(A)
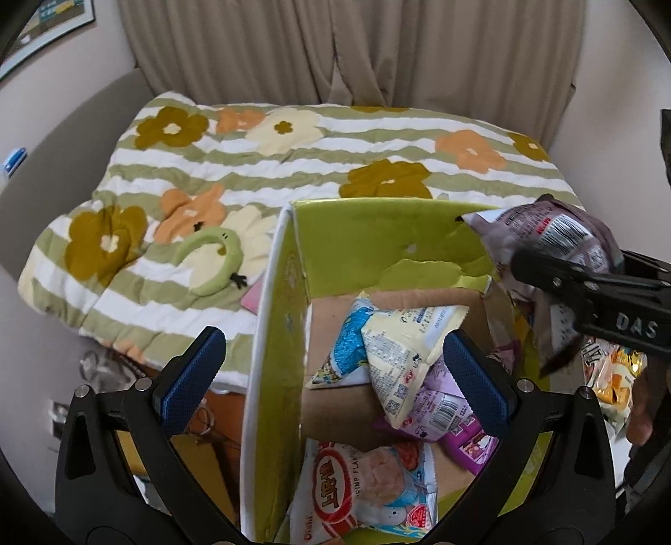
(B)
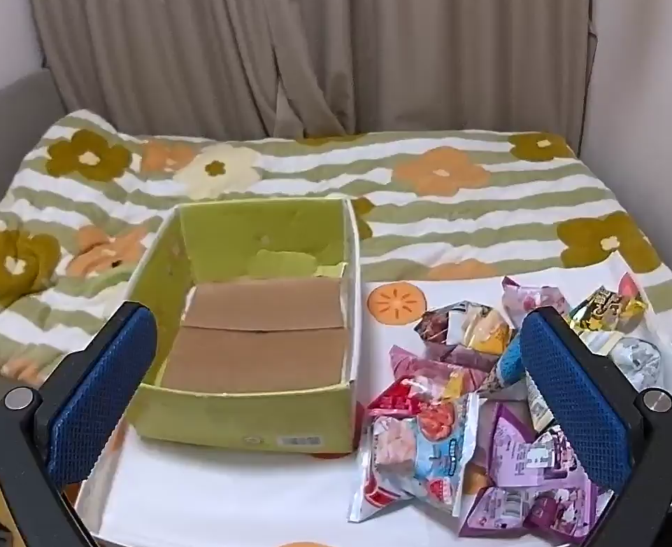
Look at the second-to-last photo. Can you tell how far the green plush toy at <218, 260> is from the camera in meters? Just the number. 0.524
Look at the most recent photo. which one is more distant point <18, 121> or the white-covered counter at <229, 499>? point <18, 121>
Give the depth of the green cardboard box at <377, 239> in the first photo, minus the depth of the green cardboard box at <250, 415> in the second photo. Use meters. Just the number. -0.115
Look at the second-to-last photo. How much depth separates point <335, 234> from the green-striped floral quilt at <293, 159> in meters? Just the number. 0.496
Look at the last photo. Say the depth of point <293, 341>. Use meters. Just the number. 0.527
